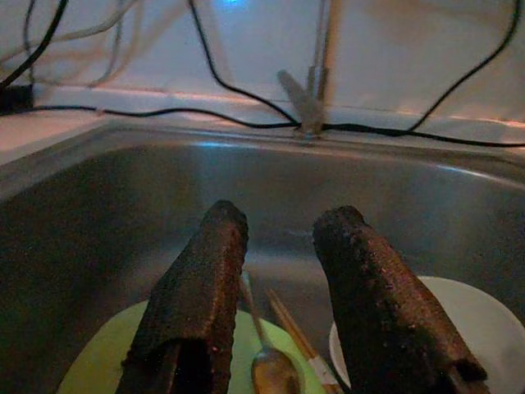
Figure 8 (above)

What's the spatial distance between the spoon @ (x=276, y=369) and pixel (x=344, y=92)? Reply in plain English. 36.5 centimetres or so.
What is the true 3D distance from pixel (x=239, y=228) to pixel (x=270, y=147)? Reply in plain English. 32.3 centimetres or so.
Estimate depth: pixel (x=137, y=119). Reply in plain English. Pixel (x=137, y=119) sits about 45.9 centimetres away.
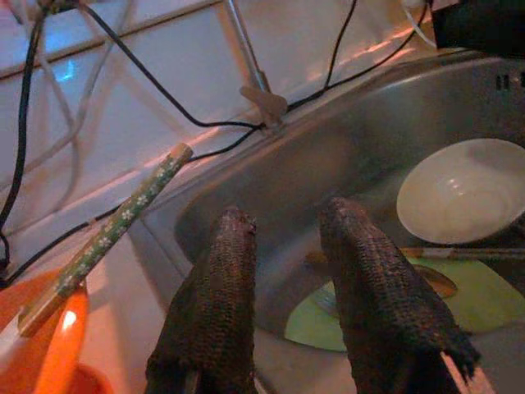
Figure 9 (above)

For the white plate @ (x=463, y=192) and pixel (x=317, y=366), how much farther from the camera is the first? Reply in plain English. by 27.8 centimetres
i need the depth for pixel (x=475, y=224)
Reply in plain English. 38.8 centimetres.
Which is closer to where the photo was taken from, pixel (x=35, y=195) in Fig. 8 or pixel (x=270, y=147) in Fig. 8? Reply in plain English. That's pixel (x=35, y=195) in Fig. 8.
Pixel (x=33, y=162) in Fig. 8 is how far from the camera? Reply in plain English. 28.4 centimetres or so.
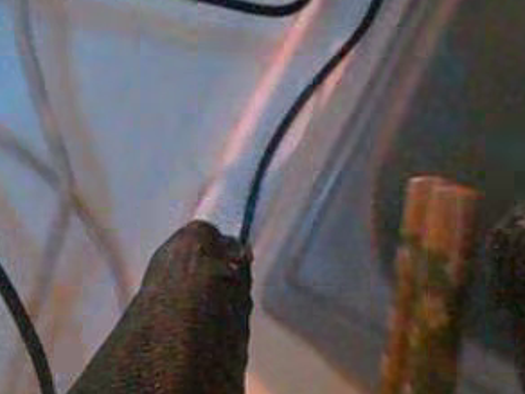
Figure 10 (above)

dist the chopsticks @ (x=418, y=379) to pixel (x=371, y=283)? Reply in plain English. I'd say 21.5 centimetres.
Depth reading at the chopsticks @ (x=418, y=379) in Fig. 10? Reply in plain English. Roughly 9.8 centimetres.
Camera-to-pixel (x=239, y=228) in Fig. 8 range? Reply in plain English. Roughly 9.0 centimetres from the viewpoint.
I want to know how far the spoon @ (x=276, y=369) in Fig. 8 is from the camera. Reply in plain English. Close to 30.6 centimetres.
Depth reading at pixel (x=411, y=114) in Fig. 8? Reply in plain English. Approximately 47.2 centimetres.
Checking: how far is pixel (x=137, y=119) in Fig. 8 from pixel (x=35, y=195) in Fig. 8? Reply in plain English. Roughly 22.9 centimetres.
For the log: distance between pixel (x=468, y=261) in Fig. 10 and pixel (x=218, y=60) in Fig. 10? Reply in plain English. About 36.1 centimetres apart.
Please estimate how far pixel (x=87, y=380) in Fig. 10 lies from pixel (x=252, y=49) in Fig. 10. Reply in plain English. Close to 39.4 centimetres.
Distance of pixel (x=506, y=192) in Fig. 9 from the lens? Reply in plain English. Close to 37.5 centimetres.
